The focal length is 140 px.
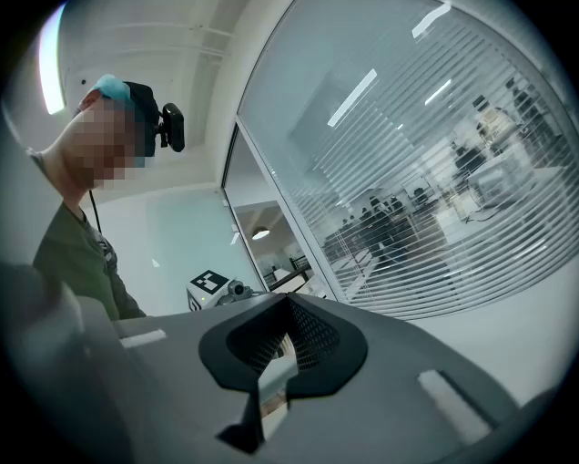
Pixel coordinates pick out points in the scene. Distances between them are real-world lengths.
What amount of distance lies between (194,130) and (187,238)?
1.645m

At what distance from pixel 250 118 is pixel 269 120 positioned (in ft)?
0.809

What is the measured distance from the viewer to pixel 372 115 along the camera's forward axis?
0.308 meters

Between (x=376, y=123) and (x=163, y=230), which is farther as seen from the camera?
(x=163, y=230)

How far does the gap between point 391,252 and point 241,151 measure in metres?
1.429

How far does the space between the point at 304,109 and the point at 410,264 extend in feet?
2.374

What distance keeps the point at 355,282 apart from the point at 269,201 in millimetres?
1981

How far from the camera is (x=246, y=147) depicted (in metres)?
1.167

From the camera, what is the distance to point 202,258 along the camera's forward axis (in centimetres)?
119.2

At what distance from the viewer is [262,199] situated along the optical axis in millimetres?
2128

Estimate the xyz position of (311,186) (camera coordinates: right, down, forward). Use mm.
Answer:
(97, -199, 577)

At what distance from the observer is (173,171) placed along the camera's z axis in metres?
1.377

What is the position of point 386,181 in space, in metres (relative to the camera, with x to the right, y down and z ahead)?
(0.300, -0.153, 0.358)

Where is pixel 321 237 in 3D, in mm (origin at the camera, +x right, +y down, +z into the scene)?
(147, 25, 616)

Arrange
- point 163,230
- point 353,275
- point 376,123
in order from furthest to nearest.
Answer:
point 163,230, point 353,275, point 376,123

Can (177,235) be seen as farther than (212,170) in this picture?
No

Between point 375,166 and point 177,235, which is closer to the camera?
point 375,166

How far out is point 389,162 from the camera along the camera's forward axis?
33.3 centimetres

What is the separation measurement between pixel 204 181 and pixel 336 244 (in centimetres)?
174.1

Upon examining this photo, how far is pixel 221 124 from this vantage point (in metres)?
1.107

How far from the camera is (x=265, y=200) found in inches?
85.66

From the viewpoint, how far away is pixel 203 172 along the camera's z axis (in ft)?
5.154

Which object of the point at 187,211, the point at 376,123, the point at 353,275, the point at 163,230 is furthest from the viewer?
the point at 187,211
